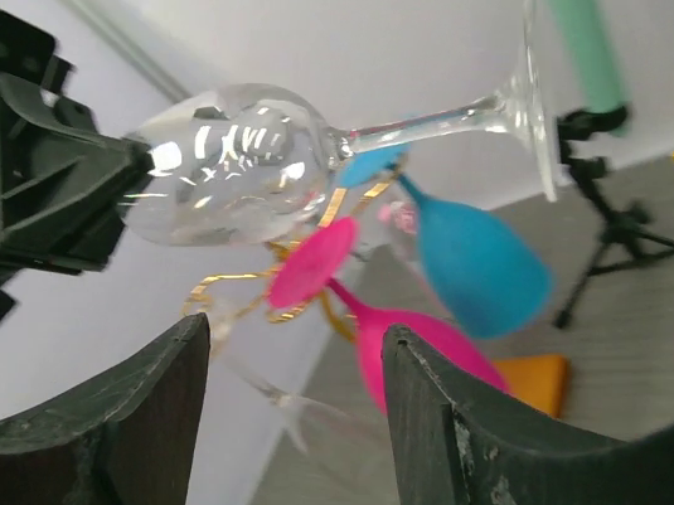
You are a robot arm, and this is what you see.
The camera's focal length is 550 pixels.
A string stretched from the surface at (x=135, y=108) to the surface at (x=276, y=355) would measure 50.4 centimeters.
The z-distance from the camera to the surface at (x=571, y=53) is 46.7 centimeters.
From the lens, the surface at (x=276, y=355) is about 101.6 centimeters away.
The direct distance between the surface at (x=11, y=239) and the surface at (x=355, y=8) works out to 62.9 centimeters.
The distance from the camera to the surface at (x=612, y=379) is 53.5 centimeters.
In camera coordinates, the surface at (x=660, y=399) has a depth of 49.1 centimeters.
Between the surface at (x=135, y=108) and the surface at (x=11, y=239), the lens is nearest to the surface at (x=11, y=239).
The surface at (x=355, y=8) sits 74.9 centimeters from the camera.
